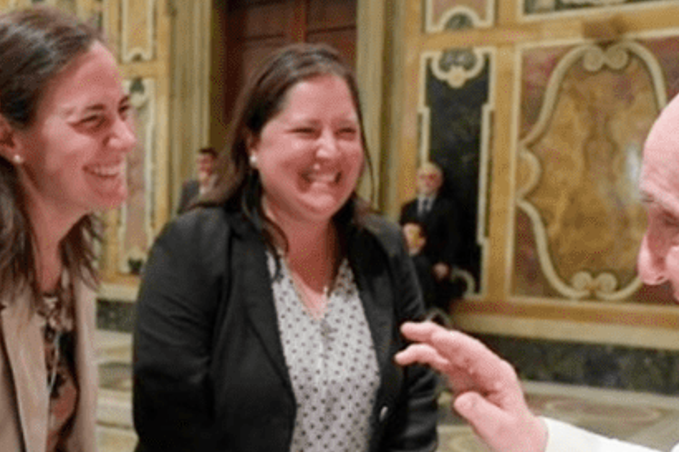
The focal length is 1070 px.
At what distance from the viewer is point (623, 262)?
7855 mm

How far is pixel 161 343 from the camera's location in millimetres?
2104

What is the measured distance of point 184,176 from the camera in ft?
33.6

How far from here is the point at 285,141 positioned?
2185 millimetres

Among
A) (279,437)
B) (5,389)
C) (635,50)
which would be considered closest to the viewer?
(5,389)

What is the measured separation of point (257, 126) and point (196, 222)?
25 centimetres

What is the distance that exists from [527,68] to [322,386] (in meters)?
6.55

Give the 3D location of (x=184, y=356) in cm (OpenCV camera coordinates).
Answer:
(-31, 26, 209)

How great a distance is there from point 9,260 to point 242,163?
0.74 meters

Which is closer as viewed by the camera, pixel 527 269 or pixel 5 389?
pixel 5 389

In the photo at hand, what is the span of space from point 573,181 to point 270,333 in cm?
632

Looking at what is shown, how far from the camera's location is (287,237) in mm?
2235

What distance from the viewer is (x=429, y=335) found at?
5.99 ft

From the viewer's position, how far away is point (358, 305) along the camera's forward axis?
227 cm

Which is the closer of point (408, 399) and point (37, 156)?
point (37, 156)

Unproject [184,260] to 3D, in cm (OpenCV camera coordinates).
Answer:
(-31, 7, 214)

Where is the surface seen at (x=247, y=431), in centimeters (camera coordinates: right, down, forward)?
(-18, 41, 207)

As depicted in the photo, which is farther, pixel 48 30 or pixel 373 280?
pixel 373 280

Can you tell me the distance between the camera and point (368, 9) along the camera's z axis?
29.8 feet

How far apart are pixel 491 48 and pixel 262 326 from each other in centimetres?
671

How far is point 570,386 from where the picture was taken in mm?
7973

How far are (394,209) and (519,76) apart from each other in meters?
1.45

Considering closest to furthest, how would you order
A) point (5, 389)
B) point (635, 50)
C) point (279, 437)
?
point (5, 389)
point (279, 437)
point (635, 50)
